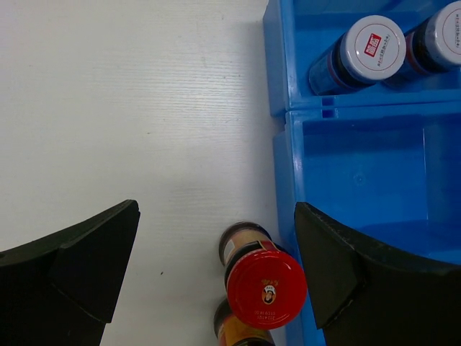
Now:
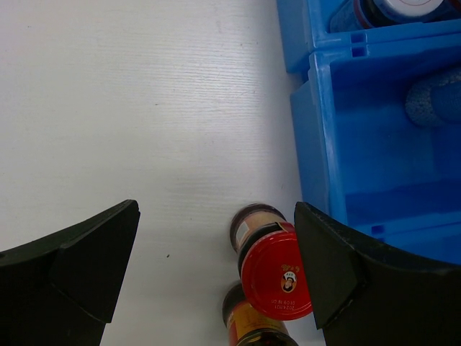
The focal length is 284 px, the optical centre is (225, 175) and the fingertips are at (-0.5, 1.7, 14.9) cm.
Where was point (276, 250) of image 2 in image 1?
[257, 266]
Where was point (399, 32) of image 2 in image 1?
[364, 99]
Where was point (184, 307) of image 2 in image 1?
[177, 320]
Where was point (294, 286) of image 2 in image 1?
[273, 298]
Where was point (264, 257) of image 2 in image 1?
[247, 272]
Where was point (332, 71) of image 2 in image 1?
[304, 127]
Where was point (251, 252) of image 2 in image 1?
[235, 268]
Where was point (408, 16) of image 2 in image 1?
[371, 79]
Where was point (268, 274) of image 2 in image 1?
[250, 288]
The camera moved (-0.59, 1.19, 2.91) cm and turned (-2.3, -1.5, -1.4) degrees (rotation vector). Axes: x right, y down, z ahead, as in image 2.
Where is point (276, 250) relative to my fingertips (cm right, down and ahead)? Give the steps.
Same point in image 1: (257, 266)
Lens distortion: small
With the camera's turn undone = (257, 266) rotated by (2.3, 1.5, 1.4) degrees = (262, 255)
Parallax in x = 262 - 276 = -14 px
Pixels from centre = 262 - 225 = 37 px
Depth = (focal length · move right - pixels from centre · move ahead) / parallax = (284 · (-0.59) - 37 · 2.91) / (-14) = (-167.56 - 107.67) / (-14) = -275.23 / (-14) = 19.7 cm
Right of the camera = (x - centre x) · depth / focal length = (276 - 225) · 19.7 / 284 = 3.5 cm
Down from the camera = (y - centre y) · depth / focal length = (250 - 175) · 19.7 / 284 = 5.2 cm
Offset = (right, down, depth) - fingertips = (3.5, 5.2, 19.7) - (-0.5, 1.7, 14.9) = (4.0, 3.5, 4.8) cm
Is that point where the fingertips would close? no
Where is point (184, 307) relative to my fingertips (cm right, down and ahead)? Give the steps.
Same point in image 1: (177, 320)
Lens distortion: small
With the camera's turn undone = (177, 320) rotated by (2.3, 1.5, 1.4) degrees = (182, 304)
Parallax in y = 304 - 307 = -3 px, too small to triangulate
Estimated depth ≈ 33.8 cm
Right of the camera = (x - centre x) · depth / focal length = (184 - 225) · 33.8 / 284 = -4.9 cm
Down from the camera = (y - centre y) · depth / focal length = (307 - 175) · 33.8 / 284 = 15.7 cm
Offset = (right, down, depth) - fingertips = (-4.9, 15.7, 33.8) - (-0.5, 1.7, 14.9) = (-4.4, 14.0, 18.9) cm
Is that point where the fingertips would close? no
